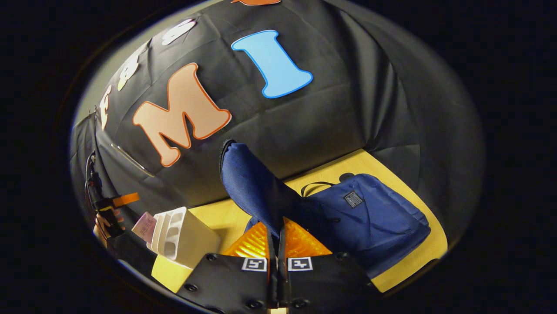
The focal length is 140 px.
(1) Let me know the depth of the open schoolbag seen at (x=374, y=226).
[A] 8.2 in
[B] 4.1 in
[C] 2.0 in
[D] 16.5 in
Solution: [A]
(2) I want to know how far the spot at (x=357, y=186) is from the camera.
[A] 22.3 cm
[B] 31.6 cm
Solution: [B]
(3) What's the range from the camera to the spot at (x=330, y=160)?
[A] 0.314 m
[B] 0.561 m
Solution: [B]
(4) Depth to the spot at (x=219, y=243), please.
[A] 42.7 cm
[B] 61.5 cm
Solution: [A]
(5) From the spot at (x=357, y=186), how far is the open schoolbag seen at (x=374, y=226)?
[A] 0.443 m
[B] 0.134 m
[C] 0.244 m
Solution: [B]
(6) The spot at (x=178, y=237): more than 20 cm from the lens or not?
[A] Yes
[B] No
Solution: [A]
